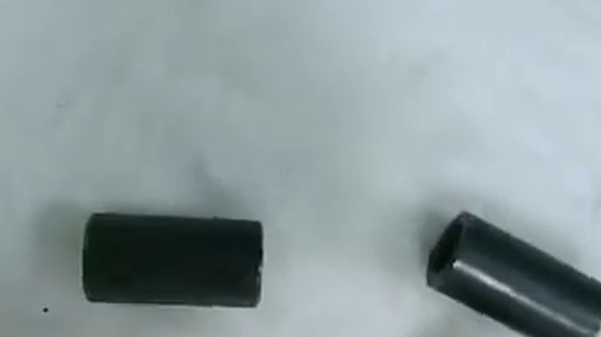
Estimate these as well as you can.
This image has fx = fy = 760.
Q1. The short black cylindrical sleeve — how wide is it in reality?
A1. ~0.7 in.

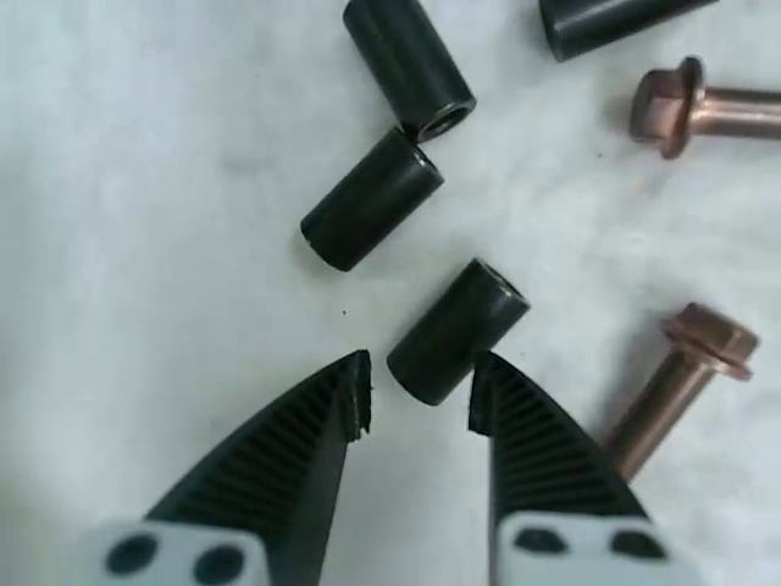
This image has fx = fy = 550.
Q2. The black sleeve — how wide is it in reality?
A2. ~0.6 in.

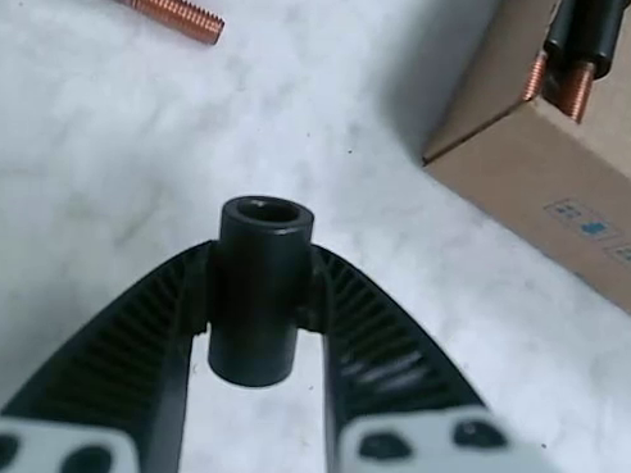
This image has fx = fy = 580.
Q3. The upright black sleeve — how wide is it in reality?
A3. ~0.8 in.

